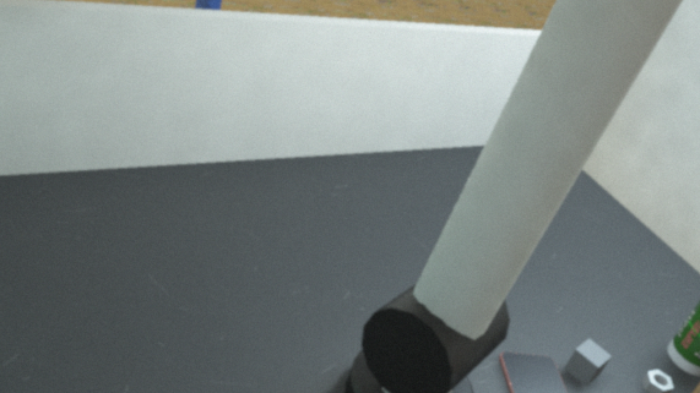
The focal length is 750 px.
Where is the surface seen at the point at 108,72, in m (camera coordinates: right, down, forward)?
(-0.290, -0.149, 0.956)

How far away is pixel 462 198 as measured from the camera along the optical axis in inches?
25.93

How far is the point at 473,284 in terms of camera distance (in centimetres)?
66.7

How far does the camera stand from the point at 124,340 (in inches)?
31.58

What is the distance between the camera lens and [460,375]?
0.706 metres

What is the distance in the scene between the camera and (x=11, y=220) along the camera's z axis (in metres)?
0.910

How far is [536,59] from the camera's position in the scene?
1.876 feet

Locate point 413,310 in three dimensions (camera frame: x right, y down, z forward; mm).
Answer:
(60, 107, 700)

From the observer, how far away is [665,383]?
94.0 centimetres

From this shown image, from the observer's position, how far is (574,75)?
54.7 centimetres
